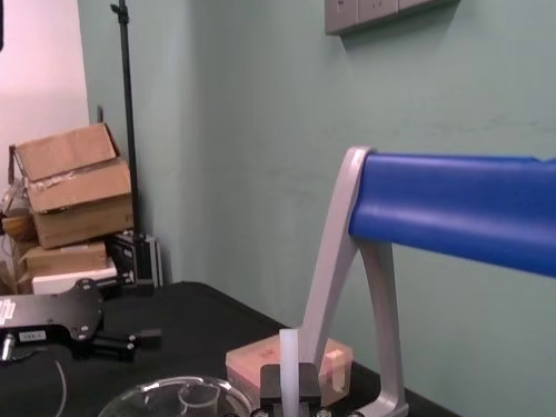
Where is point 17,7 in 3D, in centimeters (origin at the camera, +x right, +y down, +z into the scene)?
(-136.4, -105.4, 225.1)

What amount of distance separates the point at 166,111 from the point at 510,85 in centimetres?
123.1

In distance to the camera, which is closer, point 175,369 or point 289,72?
point 175,369

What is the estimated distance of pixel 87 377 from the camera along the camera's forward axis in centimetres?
51.7

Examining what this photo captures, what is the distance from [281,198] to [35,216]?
3.697 feet

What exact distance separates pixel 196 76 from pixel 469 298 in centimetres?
104.4

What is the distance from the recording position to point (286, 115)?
3.441ft

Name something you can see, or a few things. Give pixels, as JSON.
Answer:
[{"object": "stirring rod", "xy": [288, 370]}]

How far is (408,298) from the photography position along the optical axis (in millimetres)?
820

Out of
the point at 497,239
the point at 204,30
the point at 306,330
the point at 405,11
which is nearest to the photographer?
the point at 497,239

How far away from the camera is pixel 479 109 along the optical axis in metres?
0.678

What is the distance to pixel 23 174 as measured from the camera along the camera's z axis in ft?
5.533

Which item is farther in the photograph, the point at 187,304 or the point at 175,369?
the point at 187,304

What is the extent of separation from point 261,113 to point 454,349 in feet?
2.304

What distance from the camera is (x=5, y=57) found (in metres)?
2.253

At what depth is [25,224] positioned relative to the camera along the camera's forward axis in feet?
6.535

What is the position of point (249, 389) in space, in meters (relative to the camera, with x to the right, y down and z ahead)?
(-0.029, 0.184, 0.437)

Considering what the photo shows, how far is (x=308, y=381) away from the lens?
0.522 ft
